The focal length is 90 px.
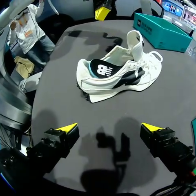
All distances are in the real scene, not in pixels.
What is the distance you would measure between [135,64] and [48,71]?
15.39 inches

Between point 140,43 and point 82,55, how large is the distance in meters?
0.305

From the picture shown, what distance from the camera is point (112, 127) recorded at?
0.736 ft

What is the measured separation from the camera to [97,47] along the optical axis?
388 mm

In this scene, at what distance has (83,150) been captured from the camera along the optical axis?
0.681ft

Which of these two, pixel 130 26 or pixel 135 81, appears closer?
pixel 135 81

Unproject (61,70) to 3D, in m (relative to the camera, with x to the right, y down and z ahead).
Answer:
(-0.164, -0.117, 0.350)

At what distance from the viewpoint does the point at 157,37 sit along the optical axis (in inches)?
10.98

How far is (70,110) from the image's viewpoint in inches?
10.43

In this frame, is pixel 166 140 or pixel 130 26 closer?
pixel 166 140

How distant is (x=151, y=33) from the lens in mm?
308

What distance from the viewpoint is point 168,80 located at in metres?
0.250

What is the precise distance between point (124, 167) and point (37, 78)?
93.3cm

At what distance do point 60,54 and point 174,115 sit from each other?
0.595 meters

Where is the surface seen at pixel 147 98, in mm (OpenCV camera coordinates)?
(153, 3, 240)

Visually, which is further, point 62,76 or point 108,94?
point 62,76

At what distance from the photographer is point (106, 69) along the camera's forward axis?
8.39 inches

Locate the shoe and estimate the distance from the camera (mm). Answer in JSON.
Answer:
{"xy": [116, 75], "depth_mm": 181}
